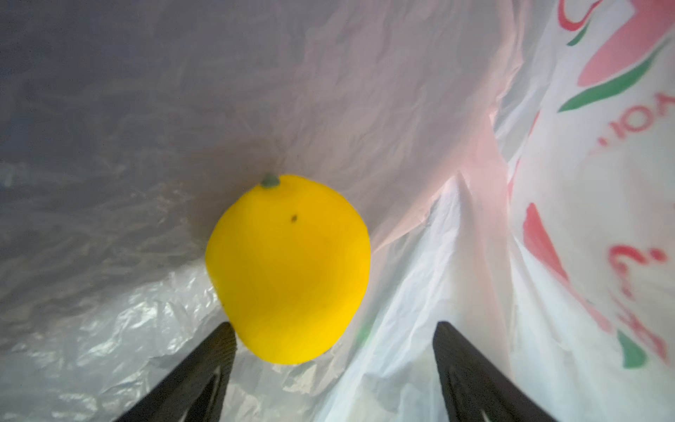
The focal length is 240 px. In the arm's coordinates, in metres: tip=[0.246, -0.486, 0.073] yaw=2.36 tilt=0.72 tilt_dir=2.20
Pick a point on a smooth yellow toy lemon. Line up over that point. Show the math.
Smooth yellow toy lemon: pixel (289, 243)
Going straight down, the gripper lands at: (335, 339)
Error right in the image ≈ -0.005 m
Error up in the image ≈ 0.039 m
Image right, in the arm's axes = (cos(yaw), sin(yaw)) = (cos(2.36), sin(2.36)) = (-0.710, 0.704)
Image up, in the arm's axes = (-sin(yaw), cos(yaw)) = (-0.704, -0.710)
Move = error right × image right + error up × image up = -0.005 × (-0.710, 0.704) + 0.039 × (-0.704, -0.710) = (-0.024, -0.031) m
Goal = tip + move = (0.246, -0.486) + (-0.024, -0.031) = (0.222, -0.517) m
Length of the move = √((-0.024)² + (-0.031)²) = 0.039 m
Lined up before the move (within 0.02 m)? 0.039 ≥ 0.02, so no
